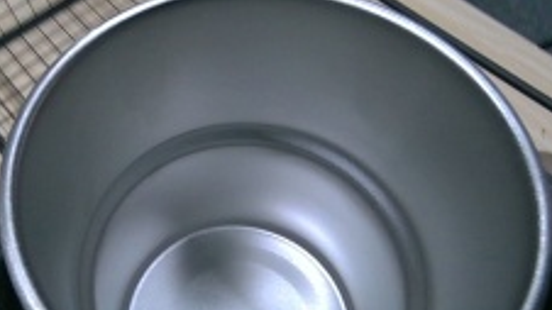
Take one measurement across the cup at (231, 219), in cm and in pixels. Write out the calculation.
True span: about 7.2 cm
Opposite edges: (1, 219), (550, 219)
Apparent span = 550 - 1 = 549 px
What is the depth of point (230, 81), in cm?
9.8
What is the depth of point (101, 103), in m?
0.089
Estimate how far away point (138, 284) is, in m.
0.124
